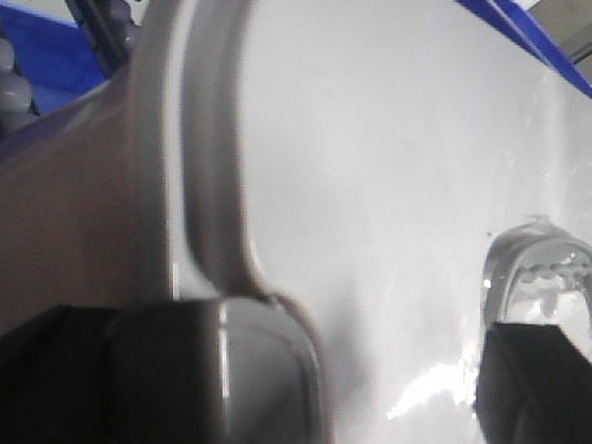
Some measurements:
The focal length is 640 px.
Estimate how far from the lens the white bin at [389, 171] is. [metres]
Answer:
0.149 m.
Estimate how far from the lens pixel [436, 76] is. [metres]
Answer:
0.171 m.
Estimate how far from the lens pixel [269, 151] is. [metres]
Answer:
0.117 m.
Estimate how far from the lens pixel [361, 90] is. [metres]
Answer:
0.143 m.
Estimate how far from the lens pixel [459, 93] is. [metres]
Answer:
0.181 m.
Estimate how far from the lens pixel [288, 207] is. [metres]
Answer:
0.120 m.
